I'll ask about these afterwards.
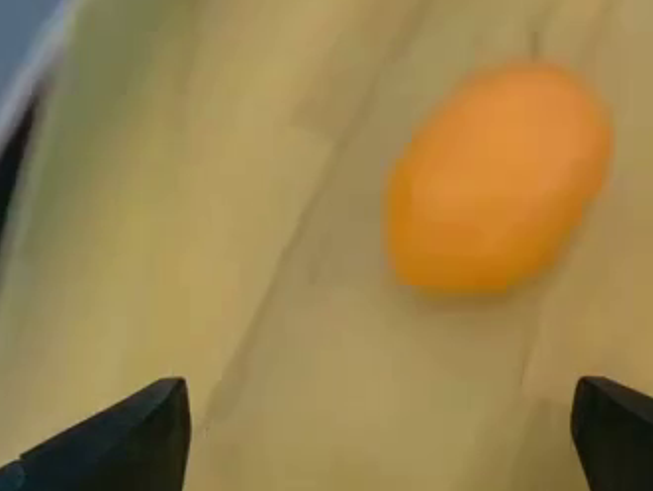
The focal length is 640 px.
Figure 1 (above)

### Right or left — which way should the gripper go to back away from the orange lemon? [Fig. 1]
Left

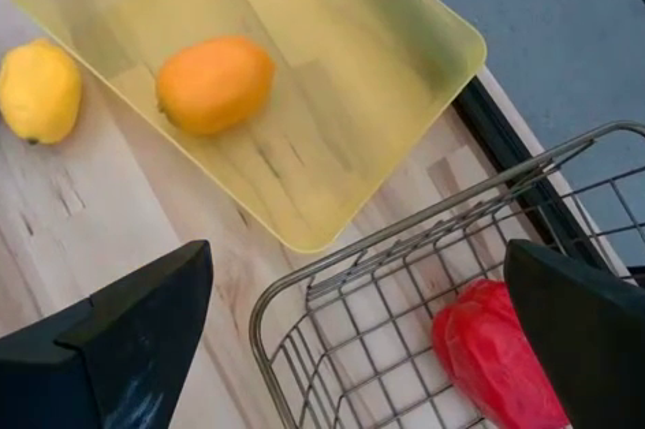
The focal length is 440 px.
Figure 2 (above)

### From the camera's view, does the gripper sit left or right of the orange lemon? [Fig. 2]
Right

